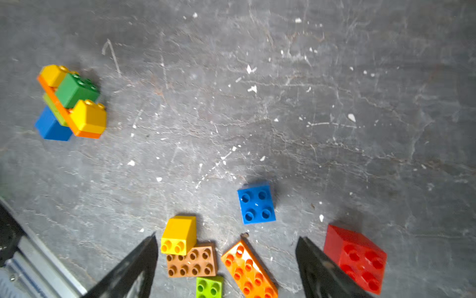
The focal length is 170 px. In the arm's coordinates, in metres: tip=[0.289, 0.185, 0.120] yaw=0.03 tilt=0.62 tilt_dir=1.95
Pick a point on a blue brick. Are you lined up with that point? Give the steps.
Blue brick: at (255, 194)
Where the gripper would land if lowered vertically: (247, 213)
Gap right in the image: about 0.008 m
Gap up in the image: about 0.018 m
Image right, in the arm's axes = (cos(yaw), sin(yaw)) = (cos(0.03), sin(0.03)) = (1.000, 0.030)
Image up, in the arm's axes = (-sin(yaw), cos(yaw)) = (-0.030, 1.000)
Move = gap right * image right + gap up * image up = 0.008 * (1.000, 0.030) + 0.018 * (-0.030, 1.000) = (0.007, 0.018) m
Target = tip + move = (0.289, 0.185) + (0.007, 0.018) = (0.296, 0.203) m
Distance to move = sqrt(0.007^2 + 0.018^2) = 0.019 m
Lined up (within 0.02 m)? 0.019 < 0.02, so yes
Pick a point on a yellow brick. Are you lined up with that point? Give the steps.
Yellow brick: at (179, 237)
Where the gripper would land if lowered vertically: (247, 213)
Gap right in the image: about -0.080 m
Gap up in the image: about -0.032 m
Image right, in the arm's axes = (cos(yaw), sin(yaw)) = (cos(0.03), sin(0.03)) = (1.000, 0.030)
Image up, in the arm's axes = (-sin(yaw), cos(yaw)) = (-0.030, 1.000)
Move = gap right * image right + gap up * image up = -0.080 * (1.000, 0.030) + (-0.032) * (-0.030, 1.000) = (-0.079, -0.034) m
Target = tip + move = (0.289, 0.185) + (-0.079, -0.034) = (0.210, 0.151) m
Distance to move = sqrt((-0.079)^2 + (-0.034)^2) = 0.086 m
Lined up (within 0.02 m)? 0.086 >= 0.02, so no
